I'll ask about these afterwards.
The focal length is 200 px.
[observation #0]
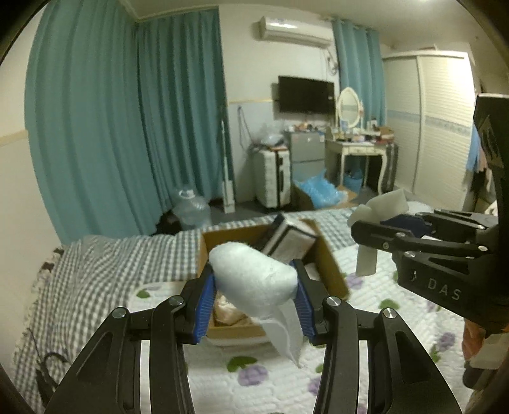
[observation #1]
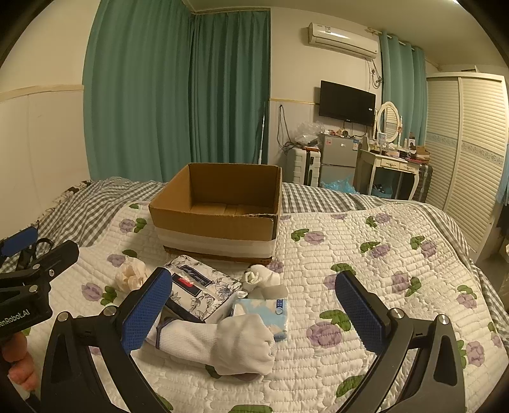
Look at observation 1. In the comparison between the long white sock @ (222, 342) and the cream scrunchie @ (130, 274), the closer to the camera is the long white sock.
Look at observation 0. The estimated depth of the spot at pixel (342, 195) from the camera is 1.6 m.
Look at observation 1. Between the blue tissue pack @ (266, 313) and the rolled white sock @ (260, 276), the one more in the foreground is the blue tissue pack.
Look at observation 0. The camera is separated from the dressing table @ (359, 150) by 1.9 m.
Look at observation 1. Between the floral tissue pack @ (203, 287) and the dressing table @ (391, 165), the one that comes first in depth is the floral tissue pack.
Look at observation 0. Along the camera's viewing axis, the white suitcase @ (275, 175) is 1.8 m out.
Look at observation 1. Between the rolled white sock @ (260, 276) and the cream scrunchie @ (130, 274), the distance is 0.2 m.
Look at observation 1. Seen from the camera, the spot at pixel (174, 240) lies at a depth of 0.3 m.
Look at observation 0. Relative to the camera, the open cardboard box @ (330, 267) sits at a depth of 0.3 m.
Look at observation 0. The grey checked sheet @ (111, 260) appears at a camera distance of 0.4 m.
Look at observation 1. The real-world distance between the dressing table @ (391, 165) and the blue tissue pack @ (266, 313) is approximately 2.2 m.
